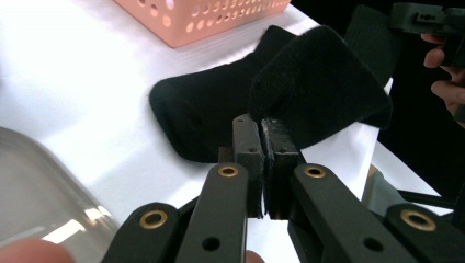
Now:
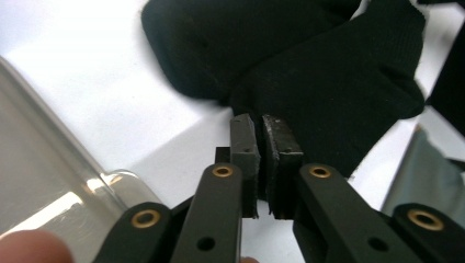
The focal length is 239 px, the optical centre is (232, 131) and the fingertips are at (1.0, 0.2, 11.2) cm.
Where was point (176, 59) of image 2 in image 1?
[181, 133]
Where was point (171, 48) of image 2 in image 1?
[177, 124]
